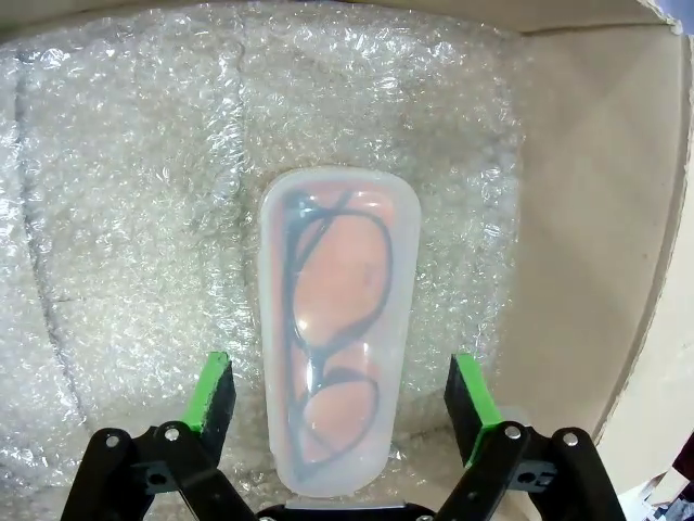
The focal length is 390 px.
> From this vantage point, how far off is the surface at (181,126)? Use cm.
12.8 cm
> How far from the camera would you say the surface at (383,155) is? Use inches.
6.1 in
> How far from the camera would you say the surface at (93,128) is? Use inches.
4.6 in
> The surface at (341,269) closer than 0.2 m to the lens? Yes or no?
Yes
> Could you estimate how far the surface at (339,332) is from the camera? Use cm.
16.1 cm
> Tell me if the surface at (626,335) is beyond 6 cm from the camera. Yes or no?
Yes
